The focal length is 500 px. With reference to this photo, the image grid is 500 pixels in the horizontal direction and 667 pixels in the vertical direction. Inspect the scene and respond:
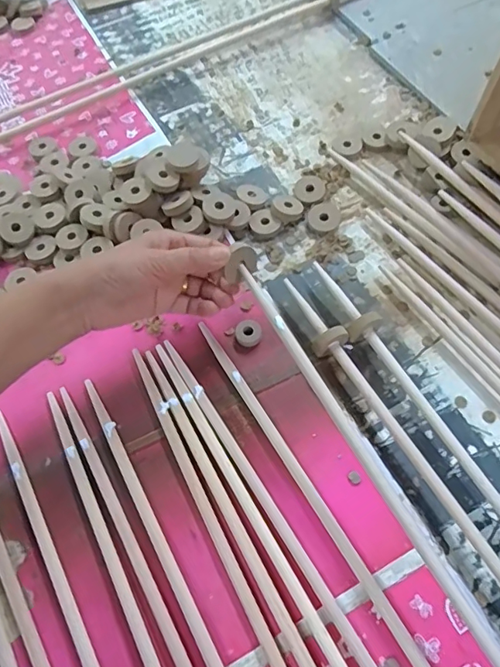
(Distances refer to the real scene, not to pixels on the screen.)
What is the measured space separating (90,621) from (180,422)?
0.545 feet

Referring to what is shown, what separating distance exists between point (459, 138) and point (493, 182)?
8.6 cm

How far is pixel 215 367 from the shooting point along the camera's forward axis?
0.473m

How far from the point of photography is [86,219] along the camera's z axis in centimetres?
53.0

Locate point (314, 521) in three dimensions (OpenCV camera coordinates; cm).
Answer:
(5.4, 15.6, 41.1)

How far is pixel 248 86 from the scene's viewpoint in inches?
25.83

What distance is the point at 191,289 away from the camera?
1.516 feet

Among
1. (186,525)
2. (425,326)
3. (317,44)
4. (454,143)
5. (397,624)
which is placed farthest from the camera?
(317,44)

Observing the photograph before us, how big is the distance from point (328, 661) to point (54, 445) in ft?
0.924

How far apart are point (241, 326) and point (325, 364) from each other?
0.088 metres

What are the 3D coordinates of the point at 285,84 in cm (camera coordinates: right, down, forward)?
(4.7, -33.0, 65.6)

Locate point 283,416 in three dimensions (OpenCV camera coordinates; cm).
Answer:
(3.1, 7.6, 45.0)

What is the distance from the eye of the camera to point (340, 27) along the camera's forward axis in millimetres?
703

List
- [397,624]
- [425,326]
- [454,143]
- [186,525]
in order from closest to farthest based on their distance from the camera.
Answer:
[397,624]
[186,525]
[425,326]
[454,143]

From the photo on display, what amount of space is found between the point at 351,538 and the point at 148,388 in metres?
0.217

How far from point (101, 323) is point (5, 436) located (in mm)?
144

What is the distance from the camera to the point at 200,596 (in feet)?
1.265

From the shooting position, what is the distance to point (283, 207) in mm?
543

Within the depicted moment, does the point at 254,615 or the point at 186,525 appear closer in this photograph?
the point at 254,615

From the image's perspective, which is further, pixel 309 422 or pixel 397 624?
pixel 309 422

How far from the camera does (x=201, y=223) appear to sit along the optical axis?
0.527m

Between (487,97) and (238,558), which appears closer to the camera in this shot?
(238,558)

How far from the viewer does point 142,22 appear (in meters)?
0.733
